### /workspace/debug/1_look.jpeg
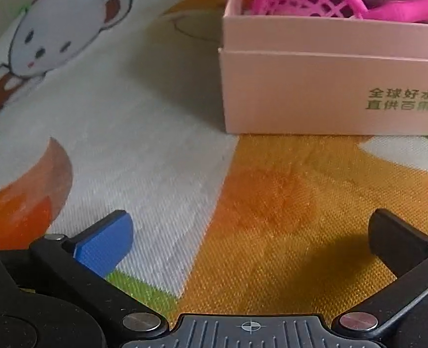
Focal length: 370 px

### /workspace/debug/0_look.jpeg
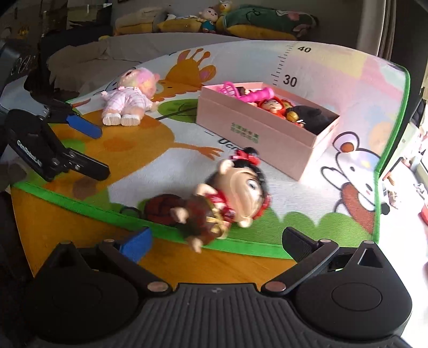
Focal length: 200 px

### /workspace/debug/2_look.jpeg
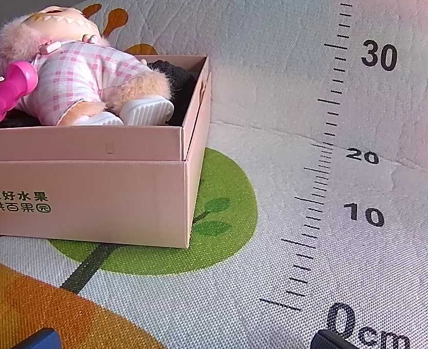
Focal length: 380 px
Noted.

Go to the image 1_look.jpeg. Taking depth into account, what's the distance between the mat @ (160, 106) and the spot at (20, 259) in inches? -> roughly 6.1 inches
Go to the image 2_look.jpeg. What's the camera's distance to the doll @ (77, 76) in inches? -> roughly 8.2 inches
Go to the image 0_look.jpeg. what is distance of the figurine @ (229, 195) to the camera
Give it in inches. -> roughly 6.0 inches
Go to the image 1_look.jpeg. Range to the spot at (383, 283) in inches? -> roughly 5.2 inches
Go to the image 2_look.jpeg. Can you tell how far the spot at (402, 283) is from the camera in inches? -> roughly 7.3 inches
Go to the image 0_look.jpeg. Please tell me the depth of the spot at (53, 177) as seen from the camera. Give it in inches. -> roughly 4.8 inches
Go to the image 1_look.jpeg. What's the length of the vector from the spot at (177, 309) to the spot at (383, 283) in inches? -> roughly 3.2 inches
